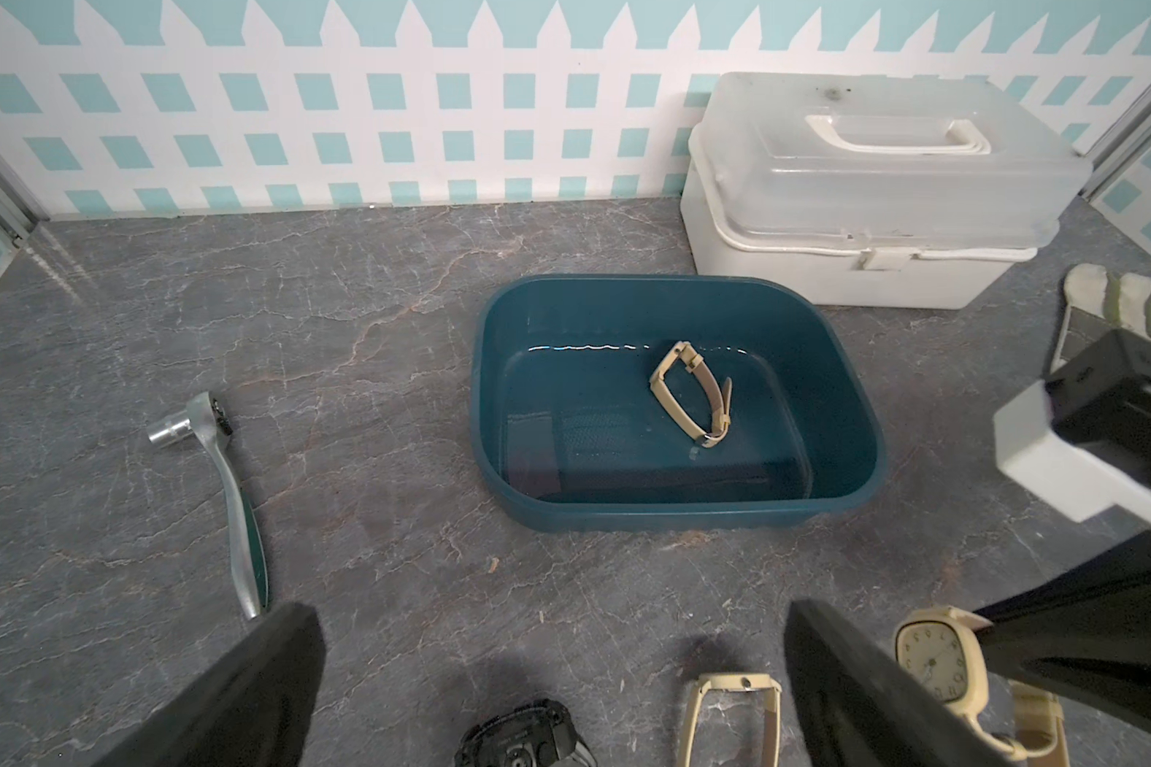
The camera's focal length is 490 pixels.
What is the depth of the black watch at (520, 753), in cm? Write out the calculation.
Physical size: about 6.0 cm
Opposite edges: (456, 753), (591, 753)
Size in pixels = 591 - 456 = 135 px
Distance from the camera = focal length * physical size / size in pixels = 490 * 6.0 / 135 = 21.8 cm
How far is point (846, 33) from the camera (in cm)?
46.7
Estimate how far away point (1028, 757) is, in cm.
19.1
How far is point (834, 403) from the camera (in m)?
0.33
